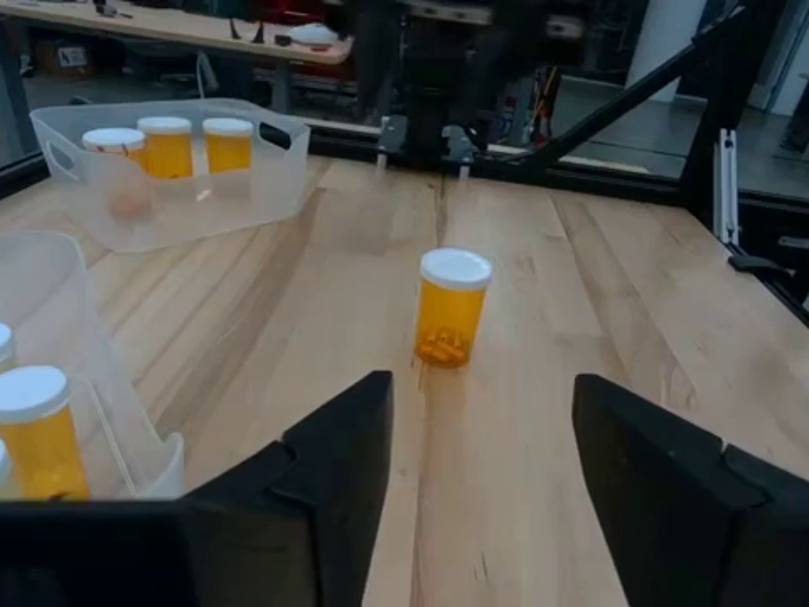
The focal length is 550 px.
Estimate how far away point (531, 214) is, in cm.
62.6
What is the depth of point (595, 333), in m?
0.420
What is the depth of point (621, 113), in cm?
68.4
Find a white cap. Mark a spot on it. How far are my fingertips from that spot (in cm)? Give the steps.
Where the fingertips would meet: pixel (492, 404), depth ≈ 11.0 cm
White cap: pixel (455, 268), depth ≈ 33.2 cm
Forward = object depth - fingertip depth = 33.2 - 11.0 = 22.2 cm
Right of the fingertips ≈ -0.2 cm
Down from the fingertips ≈ -4.4 cm
Total distance = √(forward² + right² + down²) = √(22.2² + (-0.2)² + (-4.4)²) = 22.6 cm
